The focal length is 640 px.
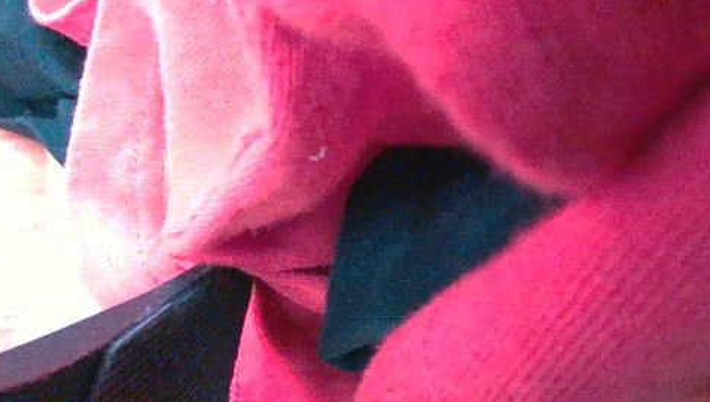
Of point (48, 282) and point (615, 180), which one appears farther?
point (48, 282)

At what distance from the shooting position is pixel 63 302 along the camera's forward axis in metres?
0.18

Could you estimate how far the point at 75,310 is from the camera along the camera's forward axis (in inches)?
7.03

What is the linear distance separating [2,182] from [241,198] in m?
0.13

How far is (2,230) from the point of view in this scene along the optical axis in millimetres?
187

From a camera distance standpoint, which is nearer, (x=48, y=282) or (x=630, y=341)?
(x=630, y=341)

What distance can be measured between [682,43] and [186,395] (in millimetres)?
97

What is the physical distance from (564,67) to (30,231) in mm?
174

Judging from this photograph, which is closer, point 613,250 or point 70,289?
point 613,250

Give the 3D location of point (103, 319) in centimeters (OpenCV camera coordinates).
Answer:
(-3.8, 1.8, 10.6)

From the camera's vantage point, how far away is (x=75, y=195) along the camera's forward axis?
5.73 inches

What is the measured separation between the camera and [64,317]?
0.583 feet

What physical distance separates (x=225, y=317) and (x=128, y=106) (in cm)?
5.6

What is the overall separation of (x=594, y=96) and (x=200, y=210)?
0.209ft

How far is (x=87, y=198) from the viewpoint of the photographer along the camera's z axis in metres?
0.14

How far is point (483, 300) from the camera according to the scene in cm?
6.1

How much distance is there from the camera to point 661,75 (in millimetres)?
47

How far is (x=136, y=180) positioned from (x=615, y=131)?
117 mm

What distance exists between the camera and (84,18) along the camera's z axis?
0.584 ft

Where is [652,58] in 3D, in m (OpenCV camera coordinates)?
(0.023, -0.011, 0.046)

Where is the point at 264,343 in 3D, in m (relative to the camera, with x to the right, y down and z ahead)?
(-0.018, 0.030, 0.138)
